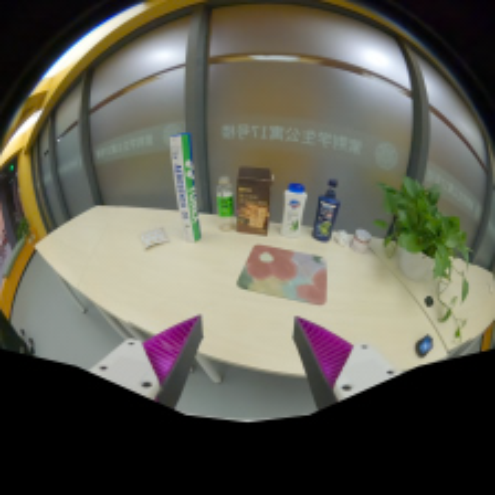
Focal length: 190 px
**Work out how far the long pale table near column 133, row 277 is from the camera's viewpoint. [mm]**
552

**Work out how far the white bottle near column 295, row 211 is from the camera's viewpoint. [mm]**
662

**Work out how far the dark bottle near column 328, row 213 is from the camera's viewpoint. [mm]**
634

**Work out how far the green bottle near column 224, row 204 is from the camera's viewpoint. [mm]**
691

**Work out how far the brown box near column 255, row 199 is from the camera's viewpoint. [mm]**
654

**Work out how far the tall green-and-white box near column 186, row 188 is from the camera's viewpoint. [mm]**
568

